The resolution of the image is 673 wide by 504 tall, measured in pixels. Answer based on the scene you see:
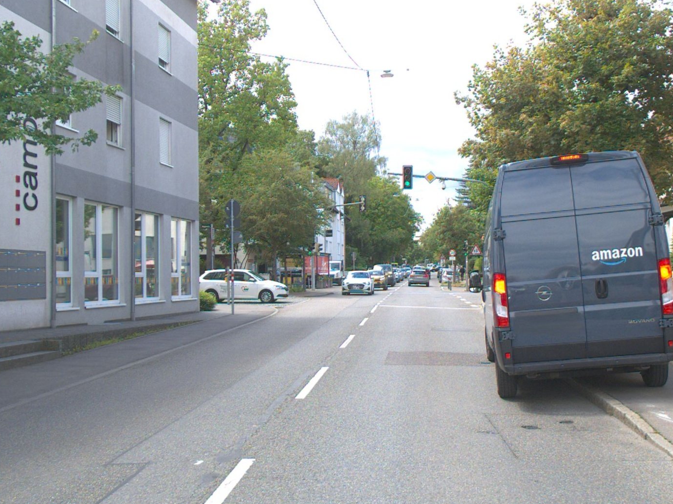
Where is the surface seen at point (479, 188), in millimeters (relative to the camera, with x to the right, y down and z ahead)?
(6560, -2790, 35852)

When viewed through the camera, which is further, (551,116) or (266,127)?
(266,127)

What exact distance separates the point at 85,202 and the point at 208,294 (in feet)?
31.9

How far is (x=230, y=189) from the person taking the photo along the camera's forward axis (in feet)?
167

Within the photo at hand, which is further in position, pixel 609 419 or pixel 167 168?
pixel 167 168

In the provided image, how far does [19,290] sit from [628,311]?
13.0 meters

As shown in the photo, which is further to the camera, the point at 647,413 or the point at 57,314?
the point at 57,314

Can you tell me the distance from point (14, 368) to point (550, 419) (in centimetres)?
886

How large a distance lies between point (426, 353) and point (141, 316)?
1110cm

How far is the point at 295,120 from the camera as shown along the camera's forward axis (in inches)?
2113

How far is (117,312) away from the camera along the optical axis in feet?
70.8

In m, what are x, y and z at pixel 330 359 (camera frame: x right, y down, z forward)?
(-0.11, 1.82, 13.89)

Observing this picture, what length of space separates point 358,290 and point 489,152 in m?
26.6

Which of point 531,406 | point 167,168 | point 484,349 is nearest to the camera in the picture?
point 531,406

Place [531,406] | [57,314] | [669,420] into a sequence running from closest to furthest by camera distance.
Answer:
1. [669,420]
2. [531,406]
3. [57,314]

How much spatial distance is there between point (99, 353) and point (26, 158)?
15.4ft

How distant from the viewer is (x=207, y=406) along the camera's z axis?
919cm

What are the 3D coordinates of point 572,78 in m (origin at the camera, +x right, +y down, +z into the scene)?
(5.52, -3.88, 18.32)

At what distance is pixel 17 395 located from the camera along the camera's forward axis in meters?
10.7

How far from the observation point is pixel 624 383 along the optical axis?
9.74 m

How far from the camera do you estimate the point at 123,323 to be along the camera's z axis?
21837mm

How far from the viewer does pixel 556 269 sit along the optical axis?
8.71 metres

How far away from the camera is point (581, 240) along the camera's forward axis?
28.5 feet
